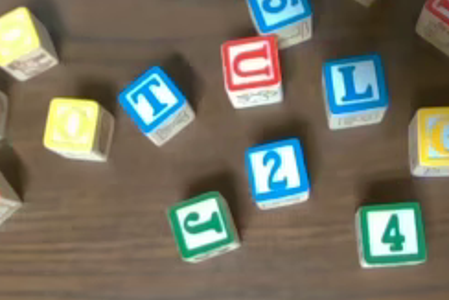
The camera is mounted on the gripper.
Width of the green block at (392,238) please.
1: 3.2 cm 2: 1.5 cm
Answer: 1
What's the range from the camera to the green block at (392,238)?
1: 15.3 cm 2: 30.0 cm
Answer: 2
